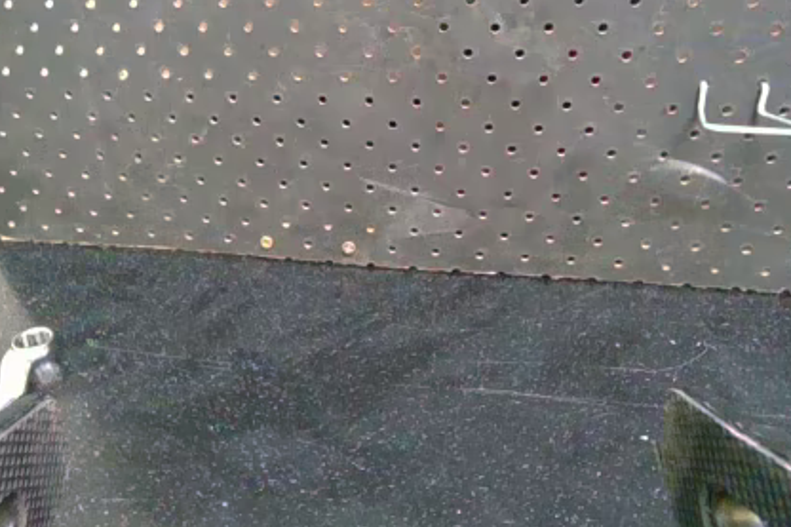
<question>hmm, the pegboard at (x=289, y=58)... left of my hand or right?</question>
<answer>Left.</answer>
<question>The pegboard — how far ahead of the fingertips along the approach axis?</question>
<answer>About 26.0 cm, forward only.</answer>
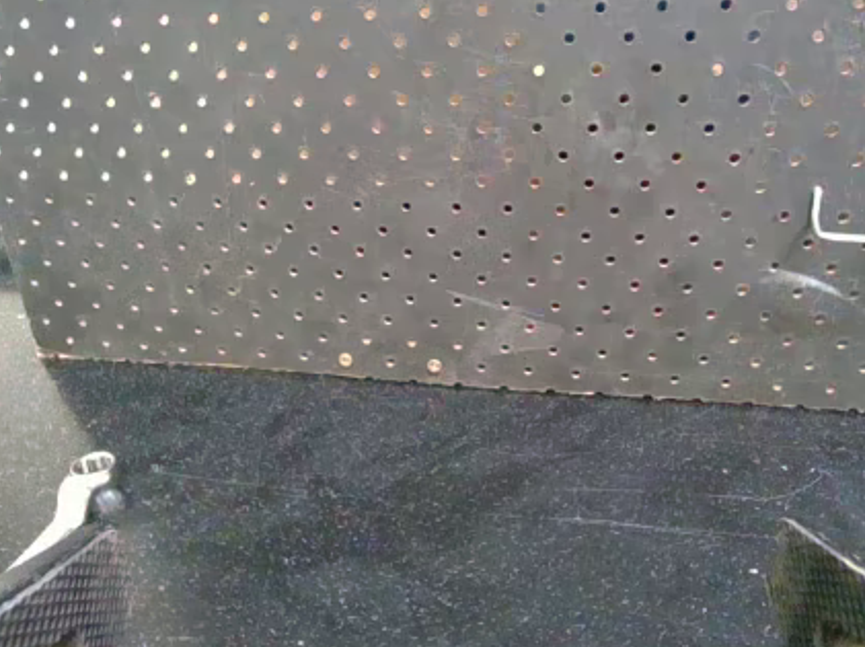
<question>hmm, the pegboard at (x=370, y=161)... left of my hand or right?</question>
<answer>Left.</answer>
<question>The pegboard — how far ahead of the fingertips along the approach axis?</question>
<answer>About 26.0 cm, forward only.</answer>
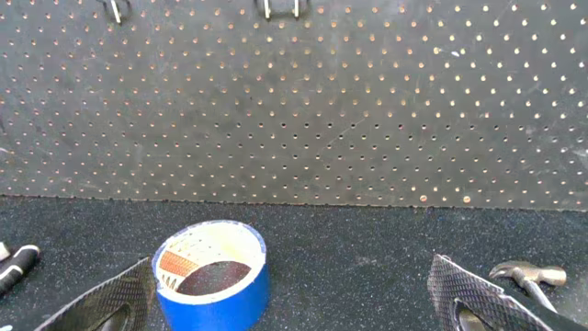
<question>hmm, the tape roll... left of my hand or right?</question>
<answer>Left.</answer>
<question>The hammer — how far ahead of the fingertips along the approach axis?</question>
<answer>About 12.1 cm, forward only.</answer>
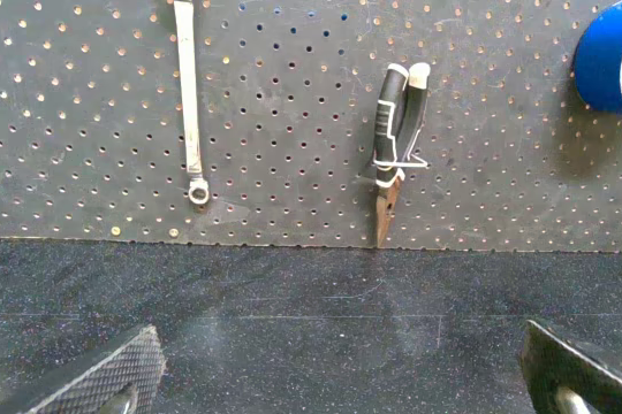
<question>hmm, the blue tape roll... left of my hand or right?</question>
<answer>Right.</answer>
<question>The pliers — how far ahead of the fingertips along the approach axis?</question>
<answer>About 25.5 cm, forward only.</answer>
